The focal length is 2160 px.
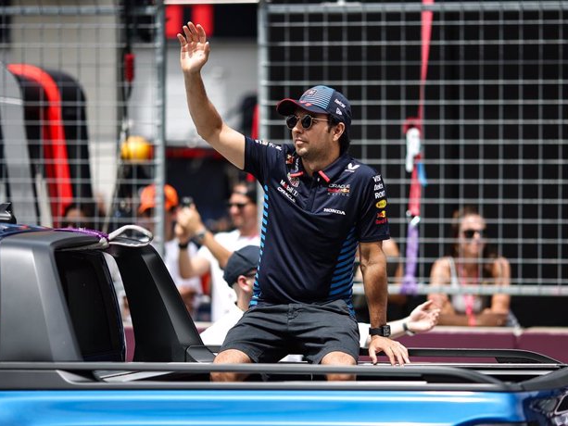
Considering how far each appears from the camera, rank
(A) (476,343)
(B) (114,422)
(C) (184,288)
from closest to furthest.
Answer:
(B) (114,422) < (A) (476,343) < (C) (184,288)

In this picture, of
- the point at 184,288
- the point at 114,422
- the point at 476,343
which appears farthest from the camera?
the point at 184,288

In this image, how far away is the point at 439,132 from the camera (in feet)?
52.5

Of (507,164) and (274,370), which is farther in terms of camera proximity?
(507,164)

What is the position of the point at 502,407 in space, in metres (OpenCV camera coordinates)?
(0.69, 0.61, 6.79)

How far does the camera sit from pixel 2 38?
649 inches

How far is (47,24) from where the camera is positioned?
651 inches

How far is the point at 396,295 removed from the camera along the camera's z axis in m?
15.9

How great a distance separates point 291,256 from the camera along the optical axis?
9.48 m

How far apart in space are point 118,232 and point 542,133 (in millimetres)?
7394

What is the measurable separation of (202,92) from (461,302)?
666cm

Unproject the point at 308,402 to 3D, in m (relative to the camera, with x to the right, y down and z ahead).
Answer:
(0.08, 0.60, 6.87)

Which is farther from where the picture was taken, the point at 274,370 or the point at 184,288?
the point at 184,288

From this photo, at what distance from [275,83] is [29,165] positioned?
6.55 ft

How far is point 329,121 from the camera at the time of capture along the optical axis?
32.2 feet

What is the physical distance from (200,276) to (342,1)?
11.5 feet

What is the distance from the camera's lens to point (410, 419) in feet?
22.4

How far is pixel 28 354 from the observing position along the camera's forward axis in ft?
23.5

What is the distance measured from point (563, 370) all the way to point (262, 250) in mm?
2006

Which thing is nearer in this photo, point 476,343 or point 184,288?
point 476,343

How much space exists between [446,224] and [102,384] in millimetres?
9017

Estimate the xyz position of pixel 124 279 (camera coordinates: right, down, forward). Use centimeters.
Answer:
(-71, 29, 959)

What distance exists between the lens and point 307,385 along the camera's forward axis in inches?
275
